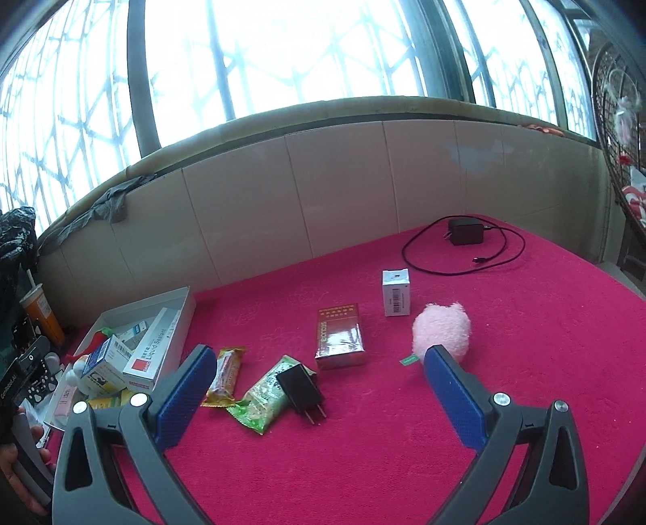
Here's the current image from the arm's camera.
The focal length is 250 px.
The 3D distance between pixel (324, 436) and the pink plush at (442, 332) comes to 0.14 meters.
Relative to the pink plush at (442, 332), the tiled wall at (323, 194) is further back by 0.25 meters.
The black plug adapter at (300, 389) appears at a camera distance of 0.21 meters.
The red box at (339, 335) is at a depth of 0.27 meters.
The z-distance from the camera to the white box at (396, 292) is 0.29 meters.
